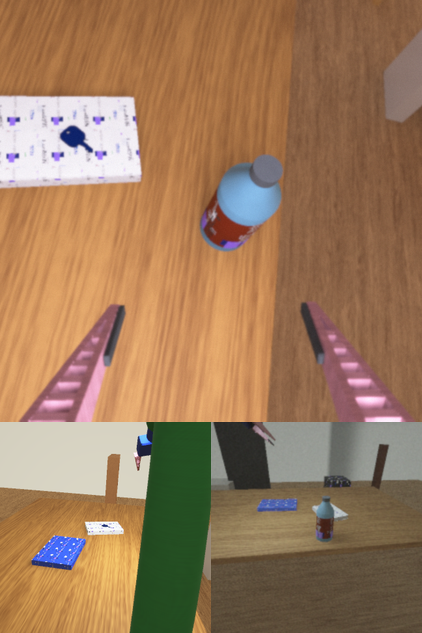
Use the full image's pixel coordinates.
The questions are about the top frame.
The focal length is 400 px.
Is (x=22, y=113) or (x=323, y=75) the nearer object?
(x=22, y=113)

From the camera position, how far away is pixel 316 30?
78.12 inches

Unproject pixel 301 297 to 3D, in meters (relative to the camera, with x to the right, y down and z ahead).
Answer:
(0.330, 0.317, 1.457)

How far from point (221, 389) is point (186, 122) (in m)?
0.36

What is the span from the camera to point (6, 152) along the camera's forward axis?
49.1cm

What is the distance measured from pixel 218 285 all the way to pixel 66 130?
11.07 inches

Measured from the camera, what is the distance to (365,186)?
1702 mm

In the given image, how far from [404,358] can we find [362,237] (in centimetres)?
46.5

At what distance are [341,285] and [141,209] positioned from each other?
118.1 centimetres

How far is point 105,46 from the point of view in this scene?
607 mm

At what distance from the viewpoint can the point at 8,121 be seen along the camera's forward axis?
506 millimetres

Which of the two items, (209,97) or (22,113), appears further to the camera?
(209,97)

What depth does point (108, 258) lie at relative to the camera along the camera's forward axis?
0.49m

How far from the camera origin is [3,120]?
505 millimetres

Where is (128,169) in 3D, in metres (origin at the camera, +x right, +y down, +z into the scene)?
(-0.107, -0.054, 0.518)

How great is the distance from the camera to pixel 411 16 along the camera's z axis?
2184mm

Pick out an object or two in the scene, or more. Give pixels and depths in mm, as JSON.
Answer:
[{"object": "book", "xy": [51, 159], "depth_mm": 500}, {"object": "bottle", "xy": [242, 203], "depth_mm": 408}, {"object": "key", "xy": [75, 138], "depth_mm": 514}]

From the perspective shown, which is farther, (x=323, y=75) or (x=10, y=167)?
(x=323, y=75)
